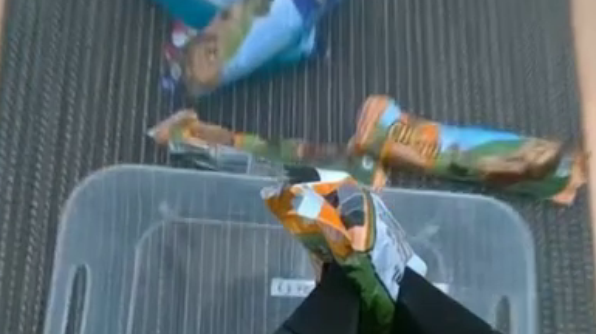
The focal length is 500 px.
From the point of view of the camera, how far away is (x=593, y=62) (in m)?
0.33

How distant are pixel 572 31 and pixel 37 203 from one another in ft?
1.14

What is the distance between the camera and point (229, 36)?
0.901 ft

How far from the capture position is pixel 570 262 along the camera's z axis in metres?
0.29

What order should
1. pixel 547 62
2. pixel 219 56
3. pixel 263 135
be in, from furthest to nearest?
pixel 547 62 → pixel 263 135 → pixel 219 56

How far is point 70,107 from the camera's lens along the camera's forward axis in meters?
0.30

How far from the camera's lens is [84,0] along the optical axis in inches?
12.42

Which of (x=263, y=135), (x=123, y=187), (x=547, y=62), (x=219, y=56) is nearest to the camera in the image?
(x=123, y=187)

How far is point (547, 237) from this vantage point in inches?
11.61

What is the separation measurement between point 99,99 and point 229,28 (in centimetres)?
9.0

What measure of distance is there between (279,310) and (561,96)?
0.22 metres

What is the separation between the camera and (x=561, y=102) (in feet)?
1.04

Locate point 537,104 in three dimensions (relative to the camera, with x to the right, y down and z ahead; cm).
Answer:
(15.3, -4.0, 31.6)

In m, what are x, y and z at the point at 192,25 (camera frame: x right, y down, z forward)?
(-0.058, -0.079, 0.290)

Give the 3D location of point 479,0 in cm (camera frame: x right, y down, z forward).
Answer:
(11.9, -10.9, 33.2)

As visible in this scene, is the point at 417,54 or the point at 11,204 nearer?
the point at 11,204

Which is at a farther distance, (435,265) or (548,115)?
(548,115)

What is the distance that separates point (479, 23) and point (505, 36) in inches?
0.75

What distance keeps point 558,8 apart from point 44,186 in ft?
1.11

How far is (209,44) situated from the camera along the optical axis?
10.82 inches

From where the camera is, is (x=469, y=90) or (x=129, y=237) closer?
(x=129, y=237)

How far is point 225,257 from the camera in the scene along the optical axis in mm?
280

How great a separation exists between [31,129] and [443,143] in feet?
0.77
